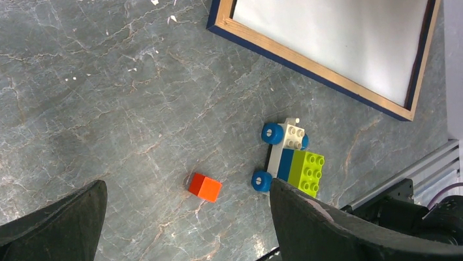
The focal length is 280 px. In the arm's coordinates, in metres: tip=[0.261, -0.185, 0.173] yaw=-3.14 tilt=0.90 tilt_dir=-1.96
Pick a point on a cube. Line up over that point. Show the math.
Cube: pixel (205, 187)
Spot straight below the gripper: (120, 158)
Error right in the picture ≈ 0.089 m
Error up in the picture ≈ -0.036 m
Picture right, in the arm's axes = (cos(yaw), sin(yaw)) = (cos(-3.14), sin(-3.14)) = (-1.000, -0.002)
Picture up, in the arm's axes = (-sin(yaw), cos(yaw)) = (0.002, -1.000)
Move = error right * picture right + error up * picture up = 0.089 * (-1.000, -0.002) + (-0.036) * (0.002, -1.000) = (-0.089, 0.036) m
Goal = tip + move = (0.261, -0.185) + (-0.089, 0.036) = (0.172, -0.149) m
Distance to move = sqrt((-0.089)^2 + 0.036^2) = 0.096 m
Lined up before the move (within 0.02 m)? 0.096 >= 0.02, so no
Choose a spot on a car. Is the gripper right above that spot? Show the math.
Car: pixel (291, 163)
Spot straight below the gripper: (120, 158)
Error right in the picture ≈ 0.197 m
Error up in the picture ≈ -0.013 m
Picture right, in the arm's axes = (cos(yaw), sin(yaw)) = (cos(-3.14), sin(-3.14)) = (-1.000, -0.002)
Picture up, in the arm's axes = (-sin(yaw), cos(yaw)) = (0.002, -1.000)
Move = error right * picture right + error up * picture up = 0.197 * (-1.000, -0.002) + (-0.013) * (0.002, -1.000) = (-0.197, 0.013) m
Goal = tip + move = (0.261, -0.185) + (-0.197, 0.013) = (0.064, -0.172) m
Distance to move = sqrt((-0.197)^2 + 0.013^2) = 0.197 m
Lined up (within 0.02 m)? 0.197 >= 0.02, so no
